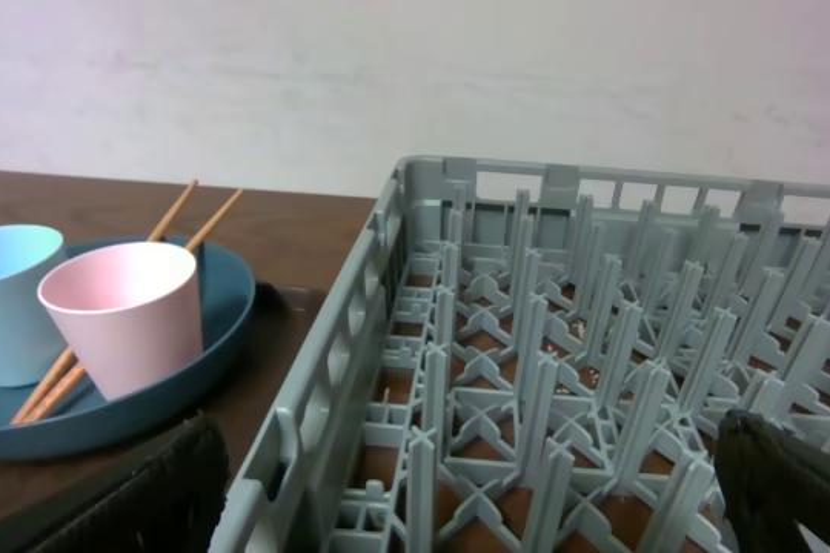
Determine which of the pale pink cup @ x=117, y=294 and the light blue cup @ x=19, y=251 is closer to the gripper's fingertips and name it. pale pink cup
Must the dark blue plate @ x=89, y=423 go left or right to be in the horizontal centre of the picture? right
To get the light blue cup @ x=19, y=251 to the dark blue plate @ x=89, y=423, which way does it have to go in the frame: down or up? down
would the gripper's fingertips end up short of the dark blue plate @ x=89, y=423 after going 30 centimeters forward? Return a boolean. false
